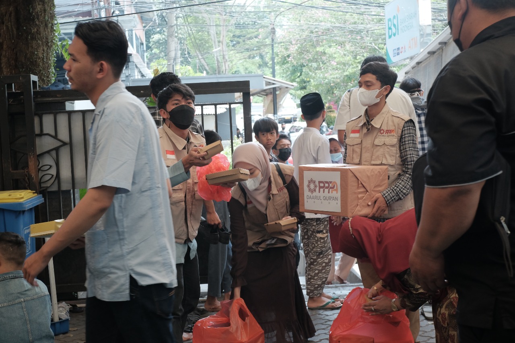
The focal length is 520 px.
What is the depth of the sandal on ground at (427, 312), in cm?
464.6
